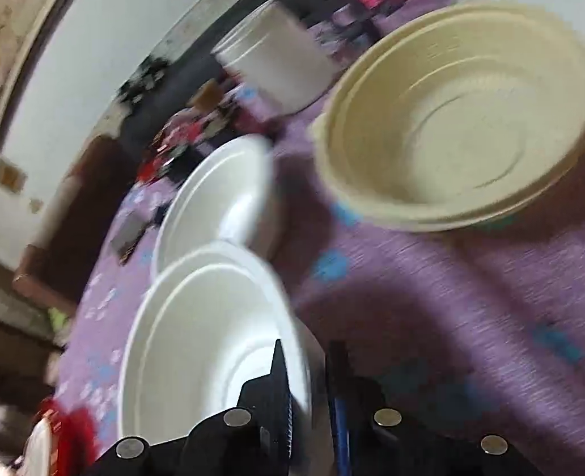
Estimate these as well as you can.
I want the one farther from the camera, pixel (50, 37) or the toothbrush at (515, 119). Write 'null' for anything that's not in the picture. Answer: null
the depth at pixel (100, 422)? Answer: 299 millimeters
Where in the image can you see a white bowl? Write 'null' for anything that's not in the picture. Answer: (201, 349)
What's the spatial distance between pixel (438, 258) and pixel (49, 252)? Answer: 1564 millimeters
